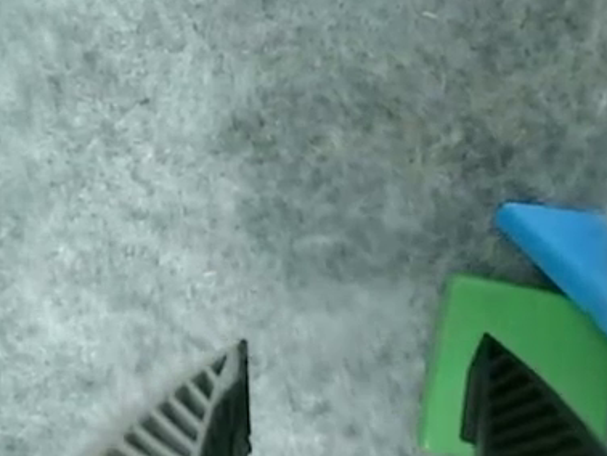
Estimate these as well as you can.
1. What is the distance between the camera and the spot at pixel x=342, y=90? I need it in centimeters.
13.7 centimeters
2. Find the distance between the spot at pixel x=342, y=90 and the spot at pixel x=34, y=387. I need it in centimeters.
8.6 centimeters
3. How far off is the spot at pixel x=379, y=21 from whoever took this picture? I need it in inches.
5.3 inches
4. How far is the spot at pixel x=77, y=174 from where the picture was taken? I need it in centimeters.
14.2 centimeters
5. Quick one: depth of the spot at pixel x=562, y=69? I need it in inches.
5.3 inches
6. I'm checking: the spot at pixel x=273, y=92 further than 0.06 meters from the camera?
yep
